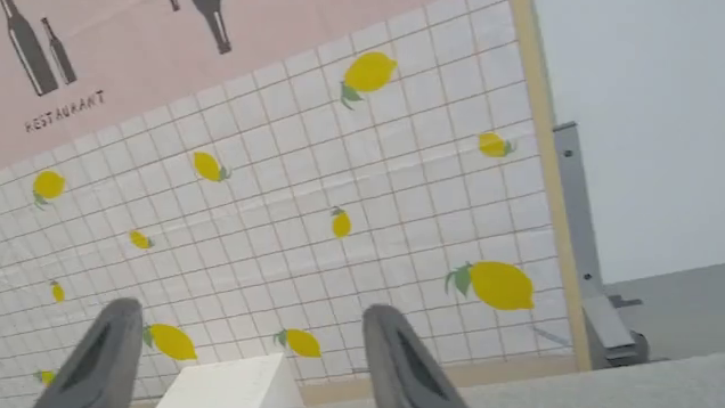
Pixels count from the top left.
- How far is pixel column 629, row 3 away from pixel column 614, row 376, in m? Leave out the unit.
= 0.67
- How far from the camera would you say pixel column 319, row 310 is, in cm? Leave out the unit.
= 96
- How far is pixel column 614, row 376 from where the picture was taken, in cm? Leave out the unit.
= 41
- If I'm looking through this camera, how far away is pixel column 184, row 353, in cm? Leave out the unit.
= 103
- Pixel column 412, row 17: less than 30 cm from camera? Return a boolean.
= false
